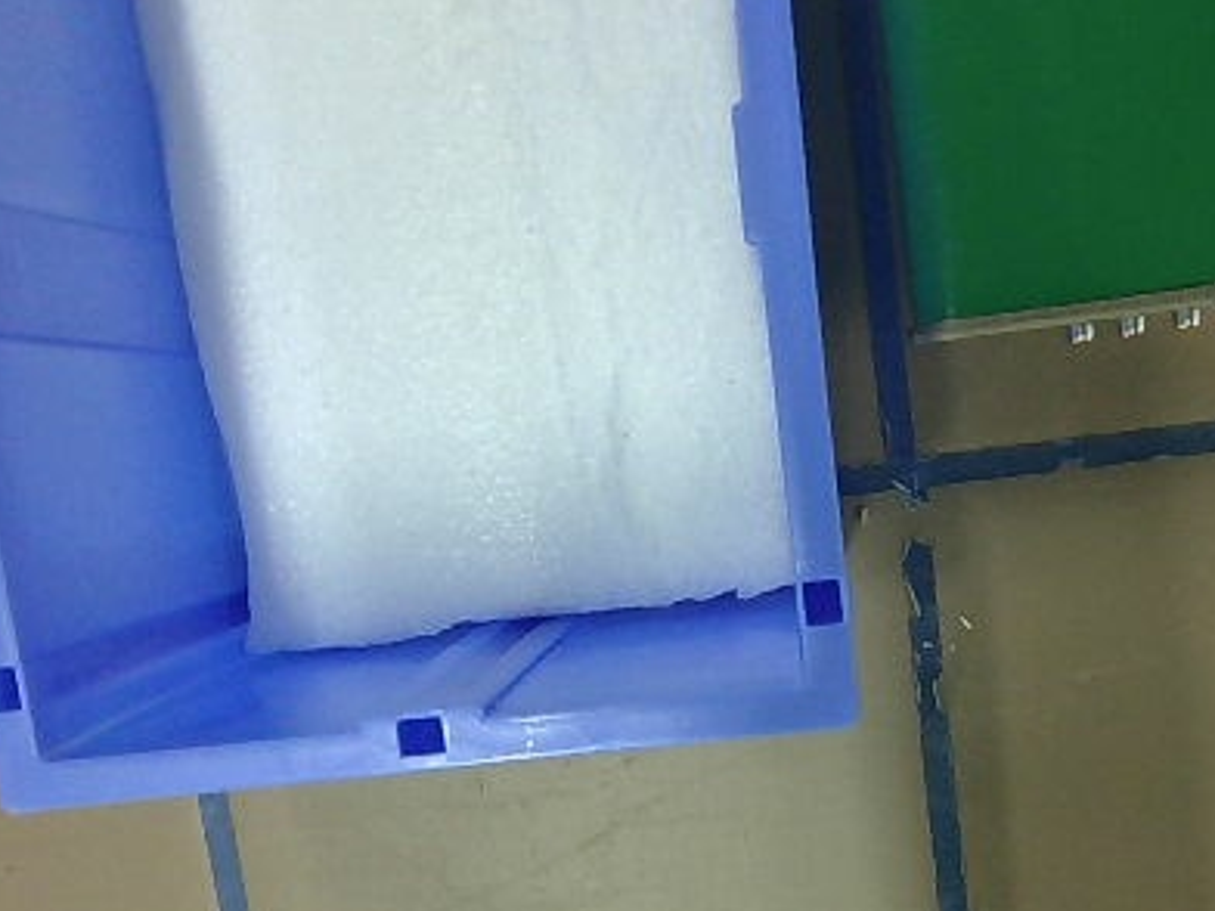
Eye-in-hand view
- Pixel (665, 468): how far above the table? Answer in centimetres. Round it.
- 5 cm
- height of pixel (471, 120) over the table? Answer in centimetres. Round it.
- 5 cm
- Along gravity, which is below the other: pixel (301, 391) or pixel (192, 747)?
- Pixel (301, 391)
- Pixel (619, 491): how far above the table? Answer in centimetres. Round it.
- 5 cm
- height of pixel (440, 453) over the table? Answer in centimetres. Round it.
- 5 cm
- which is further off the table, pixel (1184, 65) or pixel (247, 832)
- Pixel (1184, 65)
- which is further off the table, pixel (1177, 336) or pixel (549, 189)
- Pixel (549, 189)
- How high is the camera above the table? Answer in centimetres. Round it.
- 46 cm
